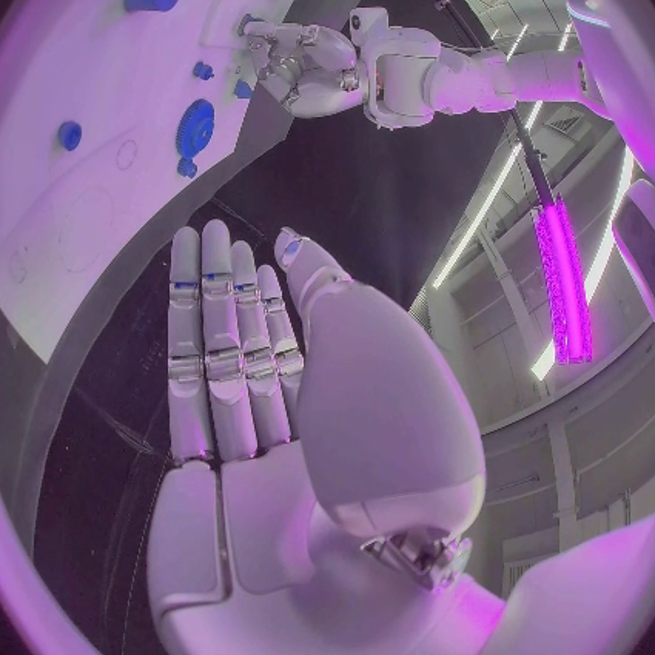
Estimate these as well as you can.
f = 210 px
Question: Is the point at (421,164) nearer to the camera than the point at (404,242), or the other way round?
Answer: point at (421,164)

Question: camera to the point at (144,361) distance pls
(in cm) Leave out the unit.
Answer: 52.9

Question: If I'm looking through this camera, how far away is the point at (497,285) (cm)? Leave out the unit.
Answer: 217.0

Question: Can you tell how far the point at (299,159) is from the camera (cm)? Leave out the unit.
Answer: 89.0

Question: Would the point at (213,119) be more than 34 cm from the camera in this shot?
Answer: no

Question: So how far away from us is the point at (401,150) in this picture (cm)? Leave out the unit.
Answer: 92.4

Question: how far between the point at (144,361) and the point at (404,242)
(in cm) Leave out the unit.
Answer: 137.9

